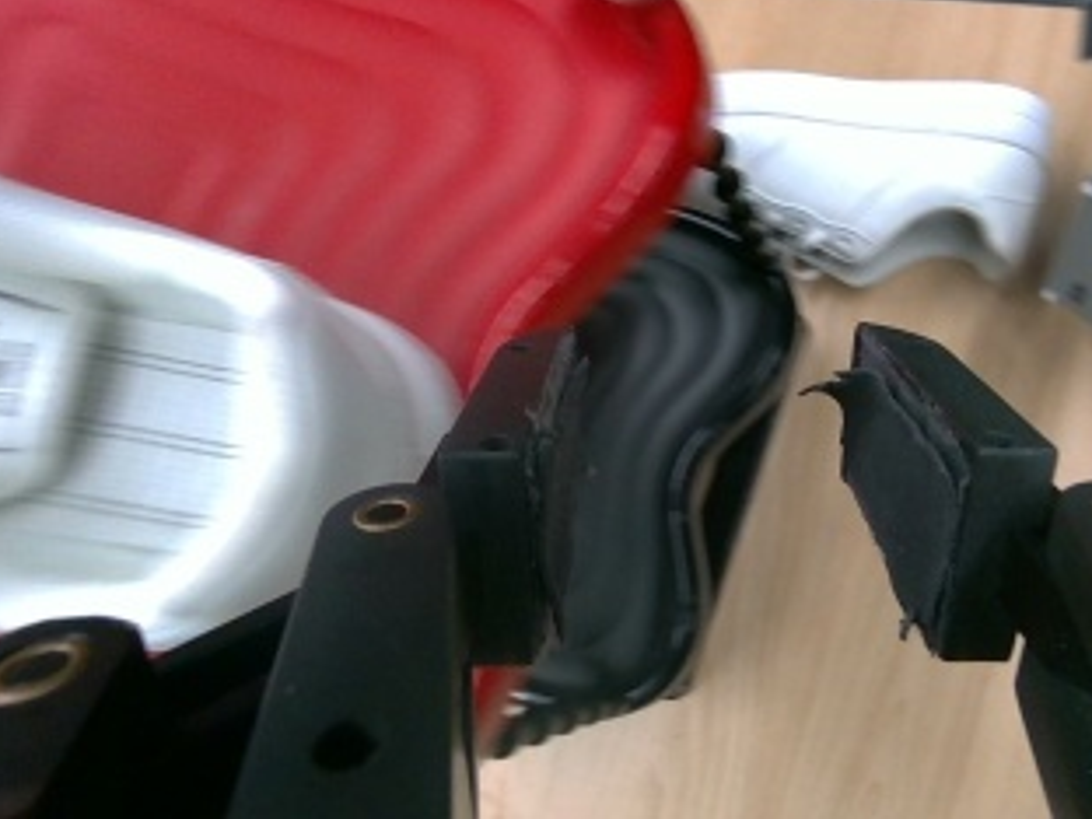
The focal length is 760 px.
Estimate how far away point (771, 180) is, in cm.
48.8
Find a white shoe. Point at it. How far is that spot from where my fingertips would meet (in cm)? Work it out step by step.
Where the fingertips would meet: pixel (729, 413), depth ≈ 11.2 cm
White shoe: pixel (894, 166), depth ≈ 45.3 cm
Ahead = object depth − fingertip depth = 45.3 − 11.2 = 34.1 cm
Right of the fingertips ≈ 12.9 cm
Down from the fingertips ≈ -14.1 cm
Distance = √(ahead² + right² + down²) = √(34.1² + 12.9² + (-14.1)²) = 39.1 cm
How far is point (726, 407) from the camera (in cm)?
41.8
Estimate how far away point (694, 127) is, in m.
0.229
